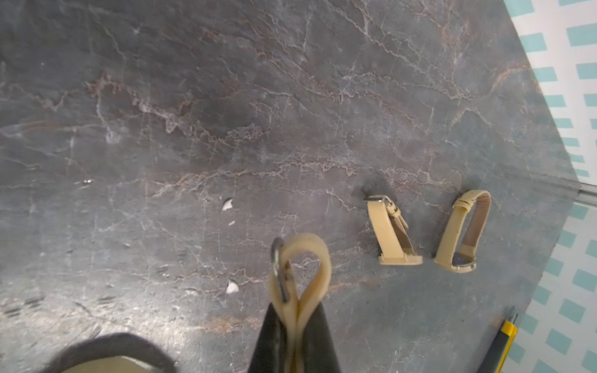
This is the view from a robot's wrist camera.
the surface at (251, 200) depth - 7 inches
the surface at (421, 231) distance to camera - 12 inches
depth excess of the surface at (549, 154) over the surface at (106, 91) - 14 inches
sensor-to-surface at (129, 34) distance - 5 inches
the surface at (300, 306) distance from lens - 3 inches
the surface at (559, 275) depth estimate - 24 inches
